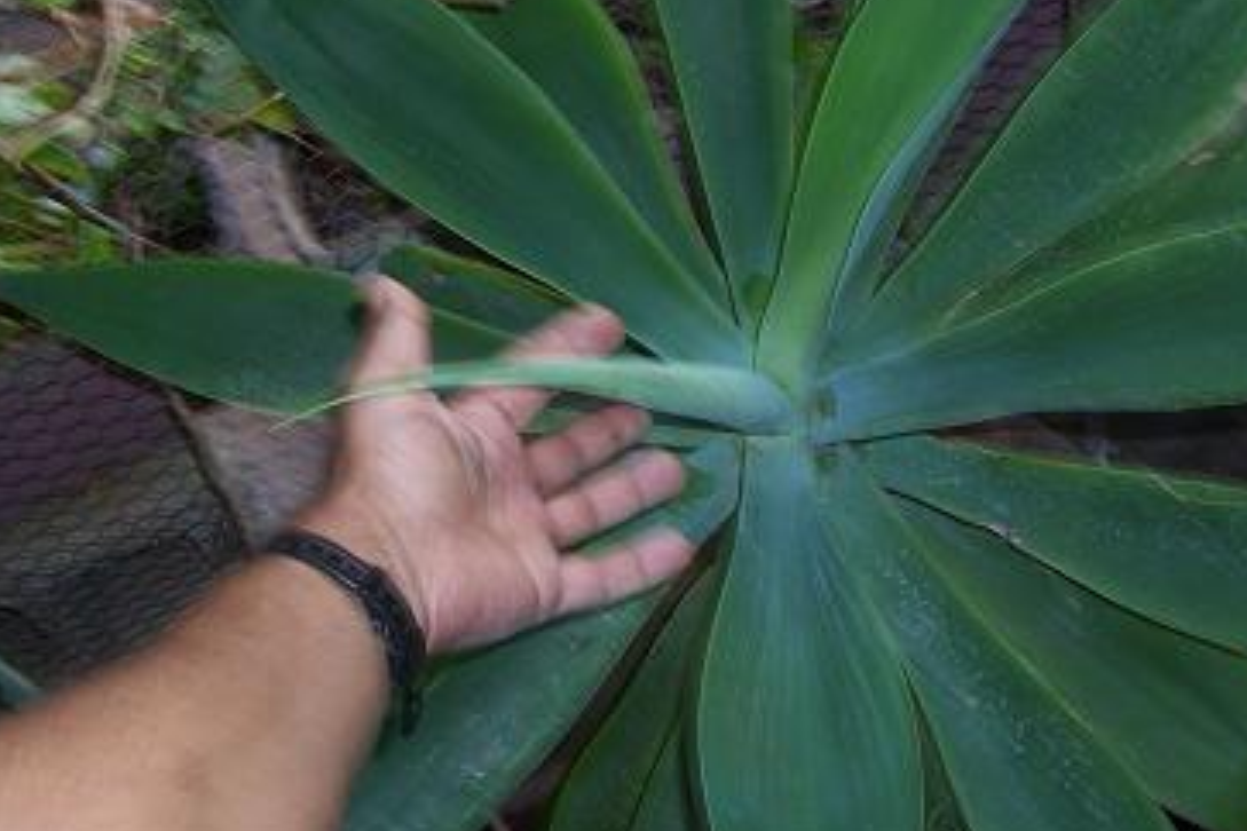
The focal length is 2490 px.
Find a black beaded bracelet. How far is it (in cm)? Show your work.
Position in the image: (372, 606)
Opposite edges: (304, 530), (420, 709)
Size in the image = sqrt((420 - 304)^2 + (709 - 530)^2) = 213 px
True size ≈ 7.2 cm
Distance from the camera = focal length * true size / size in the image = 2490 * 7.2 / 213 = 84.2 cm
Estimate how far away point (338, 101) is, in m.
0.900
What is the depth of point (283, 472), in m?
0.989
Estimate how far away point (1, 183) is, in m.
1.040
